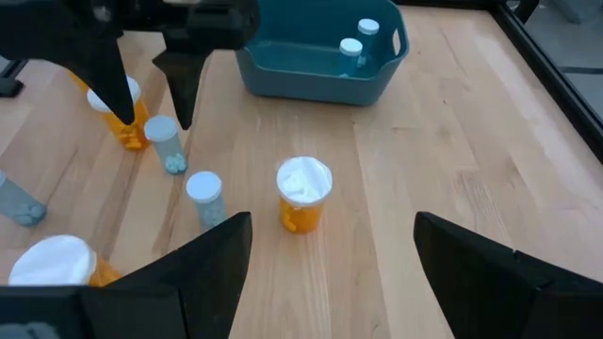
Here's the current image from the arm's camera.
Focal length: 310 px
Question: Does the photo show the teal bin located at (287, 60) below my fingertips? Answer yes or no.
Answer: No.

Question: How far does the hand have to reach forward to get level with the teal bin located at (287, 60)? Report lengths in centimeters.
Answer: About 36.3 centimeters.

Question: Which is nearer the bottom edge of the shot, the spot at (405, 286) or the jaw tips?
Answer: The spot at (405, 286).

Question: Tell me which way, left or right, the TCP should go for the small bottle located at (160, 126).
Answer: Left.

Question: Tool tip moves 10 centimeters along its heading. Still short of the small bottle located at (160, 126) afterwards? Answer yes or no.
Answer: Yes.

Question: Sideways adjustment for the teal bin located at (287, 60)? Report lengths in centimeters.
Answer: 3.3 centimeters left.

